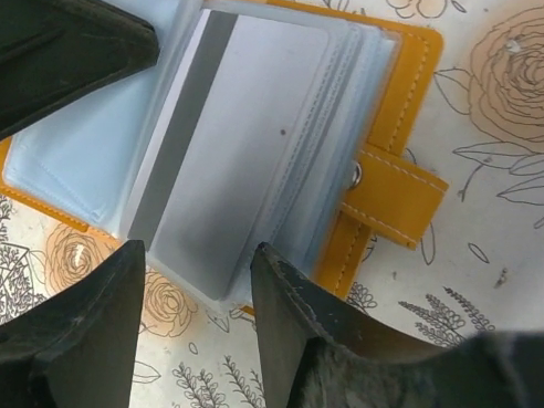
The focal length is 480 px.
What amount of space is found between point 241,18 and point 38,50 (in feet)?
0.226

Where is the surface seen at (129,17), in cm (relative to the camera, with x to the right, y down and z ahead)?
(-5.1, -6.7, 16.3)

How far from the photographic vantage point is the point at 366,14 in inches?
6.31

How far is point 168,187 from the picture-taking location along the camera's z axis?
165mm

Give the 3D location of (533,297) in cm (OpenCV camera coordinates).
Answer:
(7.3, 2.6, 14.7)

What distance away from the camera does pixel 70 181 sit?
7.13 inches

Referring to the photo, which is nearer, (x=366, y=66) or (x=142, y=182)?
(x=366, y=66)

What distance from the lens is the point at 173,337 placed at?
0.583 ft

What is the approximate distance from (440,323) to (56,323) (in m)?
0.116

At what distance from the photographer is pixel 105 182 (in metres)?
0.175

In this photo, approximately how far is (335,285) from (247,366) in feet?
0.142

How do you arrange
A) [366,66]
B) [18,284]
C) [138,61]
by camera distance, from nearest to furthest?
[366,66], [138,61], [18,284]

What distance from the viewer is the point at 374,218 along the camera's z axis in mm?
155

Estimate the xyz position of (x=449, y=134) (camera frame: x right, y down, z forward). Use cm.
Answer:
(5.3, -2.1, 15.3)

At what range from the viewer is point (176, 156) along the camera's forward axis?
6.48 inches

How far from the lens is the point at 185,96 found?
0.165 metres

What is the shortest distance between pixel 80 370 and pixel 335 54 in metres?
0.113

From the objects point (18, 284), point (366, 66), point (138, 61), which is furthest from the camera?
point (18, 284)

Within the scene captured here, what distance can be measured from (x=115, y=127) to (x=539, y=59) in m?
0.138

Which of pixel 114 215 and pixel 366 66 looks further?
pixel 114 215

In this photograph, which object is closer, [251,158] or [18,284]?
[251,158]

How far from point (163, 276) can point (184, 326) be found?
0.79 inches

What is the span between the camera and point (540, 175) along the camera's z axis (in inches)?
5.78
